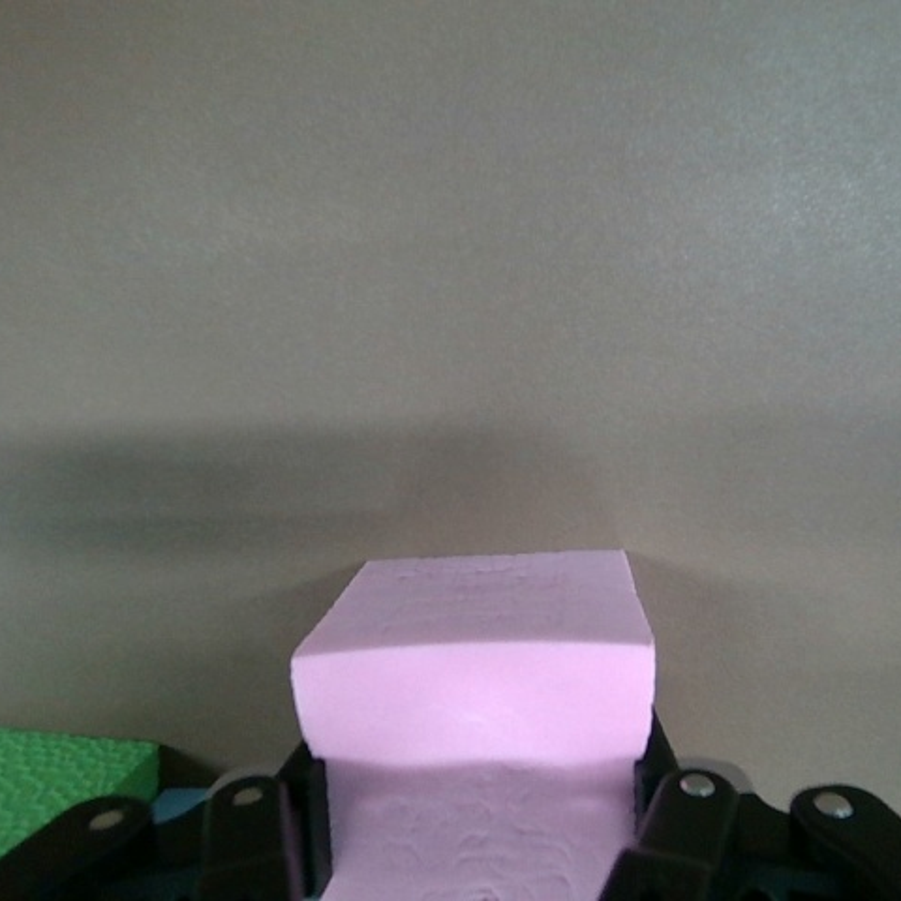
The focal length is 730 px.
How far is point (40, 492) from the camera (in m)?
0.178
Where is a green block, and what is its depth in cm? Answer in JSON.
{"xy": [2, 779], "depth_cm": 17.2}
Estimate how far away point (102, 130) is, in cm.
16.3
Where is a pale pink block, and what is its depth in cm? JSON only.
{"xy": [449, 661], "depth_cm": 11.9}
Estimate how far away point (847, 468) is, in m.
0.171
